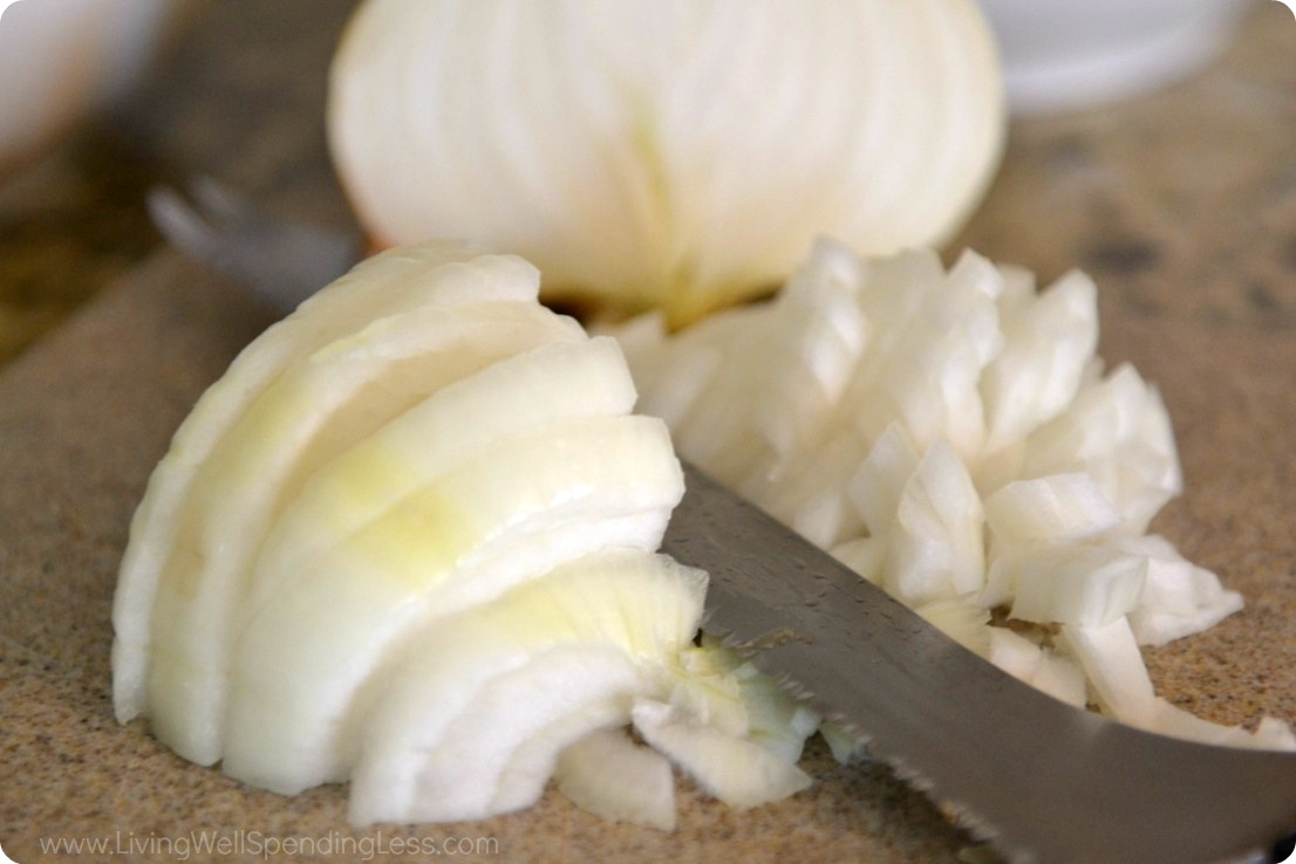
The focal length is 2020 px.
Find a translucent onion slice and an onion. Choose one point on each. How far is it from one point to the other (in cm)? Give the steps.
Translucent onion slice: at (523, 688), depth ≈ 21.8 cm
Onion: at (429, 563), depth ≈ 21.1 cm
Offset across the image ≈ 1.7 cm
Depth offset = 21.8 − 21.1 = 0.7 cm
Distance = √(offset across the image² + depth offset²) = √(1.7² + 0.7²) = 1.8 cm
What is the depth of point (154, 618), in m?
0.223
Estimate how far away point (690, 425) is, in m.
0.272
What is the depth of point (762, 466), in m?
0.264
